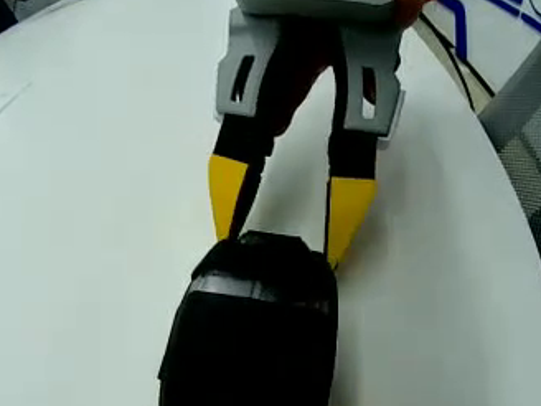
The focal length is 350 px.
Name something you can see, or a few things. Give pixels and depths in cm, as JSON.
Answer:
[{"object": "black tape measure", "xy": [246, 358], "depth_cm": 7.0}]

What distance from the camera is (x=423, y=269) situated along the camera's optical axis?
0.191m

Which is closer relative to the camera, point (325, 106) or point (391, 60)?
point (391, 60)

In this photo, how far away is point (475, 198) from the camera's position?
0.238 meters

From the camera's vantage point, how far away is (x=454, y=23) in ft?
8.315

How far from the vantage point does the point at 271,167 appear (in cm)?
24.8

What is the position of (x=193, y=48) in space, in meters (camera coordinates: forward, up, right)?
(0.427, 0.209, -0.098)

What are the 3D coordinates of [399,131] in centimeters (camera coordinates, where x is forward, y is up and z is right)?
(29.3, 6.7, 11.5)

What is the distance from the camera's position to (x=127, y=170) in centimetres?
24.6

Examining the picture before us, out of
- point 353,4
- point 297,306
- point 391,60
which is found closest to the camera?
point 297,306

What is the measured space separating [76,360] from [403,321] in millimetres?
173

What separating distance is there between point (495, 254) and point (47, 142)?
1.266 feet

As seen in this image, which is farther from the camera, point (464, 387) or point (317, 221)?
point (317, 221)

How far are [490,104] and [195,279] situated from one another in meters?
0.376

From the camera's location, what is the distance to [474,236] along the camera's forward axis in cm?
21.1

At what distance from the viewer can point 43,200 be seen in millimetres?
225

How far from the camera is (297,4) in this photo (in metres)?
0.144

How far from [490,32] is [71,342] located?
113.73 inches
